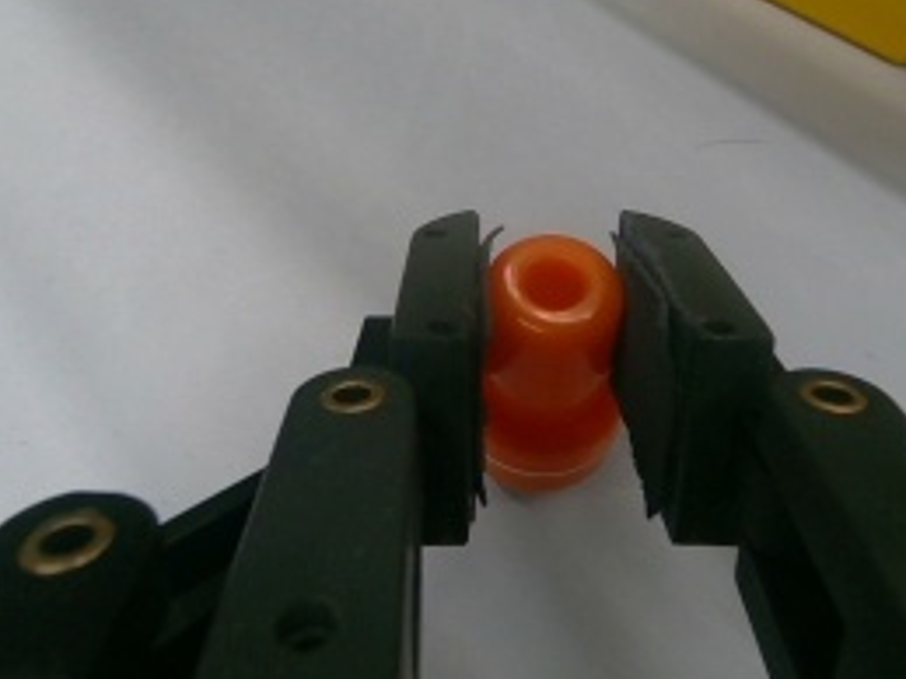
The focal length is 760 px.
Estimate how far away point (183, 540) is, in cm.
6.5
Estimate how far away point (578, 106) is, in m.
0.181
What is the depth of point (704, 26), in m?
0.203
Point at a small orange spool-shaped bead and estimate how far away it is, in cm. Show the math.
Pixel: (554, 281)
Edges: (548, 489), (555, 237)
Apparent size = sqrt((555 - 548)^2 + (489 - 237)^2) = 252 px
Physical size: about 3.6 cm
Distance = focal length * physical size / apparent size = 760 * 3.6 / 252 = 10.9 cm
